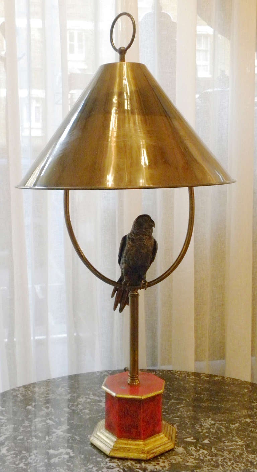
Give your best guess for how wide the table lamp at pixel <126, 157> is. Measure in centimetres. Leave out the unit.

38

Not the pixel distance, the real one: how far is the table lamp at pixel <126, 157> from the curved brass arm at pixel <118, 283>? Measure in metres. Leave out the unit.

0.34

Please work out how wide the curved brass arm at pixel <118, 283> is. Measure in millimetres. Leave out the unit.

242

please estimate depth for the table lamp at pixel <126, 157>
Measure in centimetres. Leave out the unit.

132

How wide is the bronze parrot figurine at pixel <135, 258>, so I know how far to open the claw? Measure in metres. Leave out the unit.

0.07

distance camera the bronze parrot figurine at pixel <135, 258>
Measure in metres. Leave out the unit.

1.55

